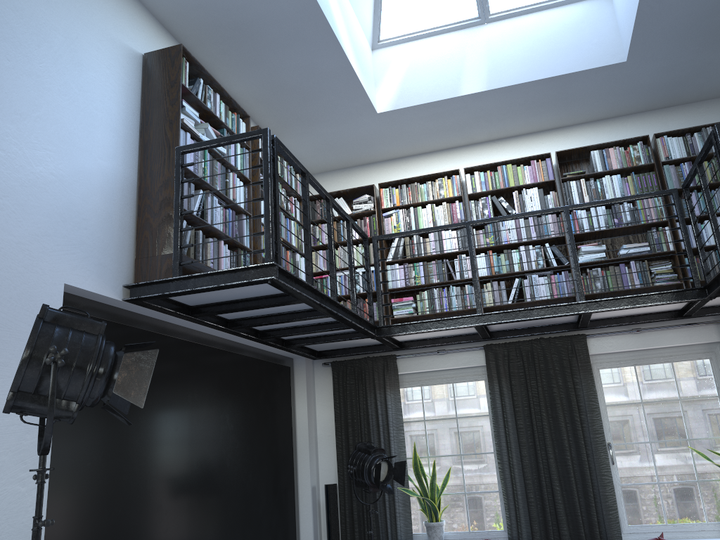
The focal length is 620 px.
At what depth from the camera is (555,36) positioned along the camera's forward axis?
5.62m

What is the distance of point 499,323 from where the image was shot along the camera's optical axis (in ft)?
17.0

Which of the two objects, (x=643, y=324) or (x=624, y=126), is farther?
(x=624, y=126)

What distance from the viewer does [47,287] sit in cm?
304

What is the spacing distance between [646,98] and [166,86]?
14.7ft

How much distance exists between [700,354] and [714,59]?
2.61 m

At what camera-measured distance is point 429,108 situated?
5895 millimetres

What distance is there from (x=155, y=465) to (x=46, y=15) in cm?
267

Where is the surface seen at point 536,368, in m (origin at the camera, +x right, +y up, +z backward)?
(1.63, -1.14, -5.75)

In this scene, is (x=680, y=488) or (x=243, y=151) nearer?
(x=243, y=151)

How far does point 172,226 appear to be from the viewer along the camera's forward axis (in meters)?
3.73

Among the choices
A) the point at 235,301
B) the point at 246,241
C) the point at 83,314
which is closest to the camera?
the point at 83,314

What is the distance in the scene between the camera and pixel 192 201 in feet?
13.1

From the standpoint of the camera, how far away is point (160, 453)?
3910 millimetres

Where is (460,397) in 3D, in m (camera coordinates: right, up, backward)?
(0.99, -1.50, -6.12)

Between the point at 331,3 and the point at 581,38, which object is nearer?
the point at 331,3

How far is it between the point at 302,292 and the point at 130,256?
3.45ft

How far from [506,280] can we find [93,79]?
13.6 feet

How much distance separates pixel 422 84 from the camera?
19.2 feet

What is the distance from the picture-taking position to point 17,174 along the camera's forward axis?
2966mm

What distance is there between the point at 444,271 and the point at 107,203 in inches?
135

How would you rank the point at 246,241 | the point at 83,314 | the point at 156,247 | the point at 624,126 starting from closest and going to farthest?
the point at 83,314, the point at 156,247, the point at 246,241, the point at 624,126

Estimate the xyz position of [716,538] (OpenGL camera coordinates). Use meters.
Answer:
(2.96, -2.43, -5.16)
